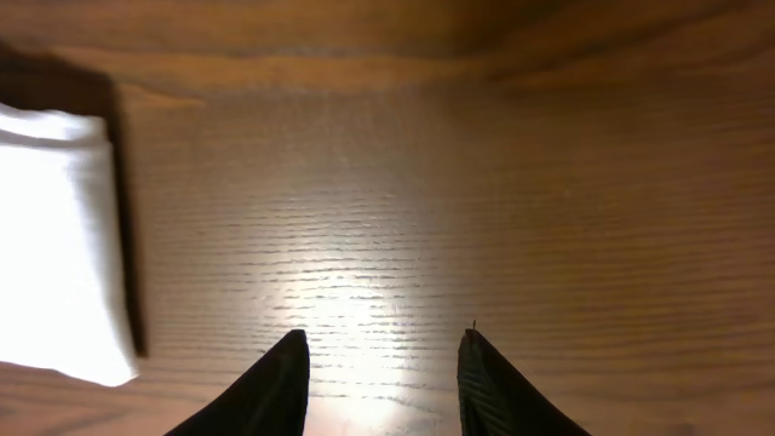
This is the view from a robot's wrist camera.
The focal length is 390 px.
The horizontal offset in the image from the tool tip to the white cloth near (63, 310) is 18.0cm left.
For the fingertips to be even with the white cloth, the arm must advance 10.3cm.
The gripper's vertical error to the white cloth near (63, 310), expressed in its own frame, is 6.7cm down.
